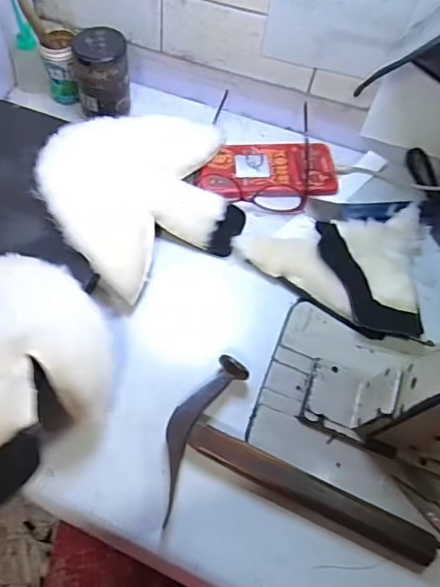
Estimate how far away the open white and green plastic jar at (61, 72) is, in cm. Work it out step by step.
Endpoints: (54, 29), (62, 104)
True size ≈ 9.7 cm
Size in the image = √((62 − 54)² + (104 − 29)²) = 75 px
Focal length ≈ 460 px
Distance = focal length × true size / size in the image = 460 × 9.7 / 75 = 59.5 cm
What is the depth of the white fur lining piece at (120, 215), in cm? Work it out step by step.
Endpoints: (45, 205), (229, 205)
True size ≈ 20.8 cm
Size in the image = 229 − 45 = 184 px
Distance = focal length × true size / size in the image = 460 × 20.8 / 184 = 52.0 cm
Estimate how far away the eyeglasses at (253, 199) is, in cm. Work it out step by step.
Endpoints: (303, 102), (303, 209)
True size ≈ 12.7 cm
Size in the image = 209 − 102 = 107 px
Distance = focal length × true size / size in the image = 460 × 12.7 / 107 = 54.6 cm
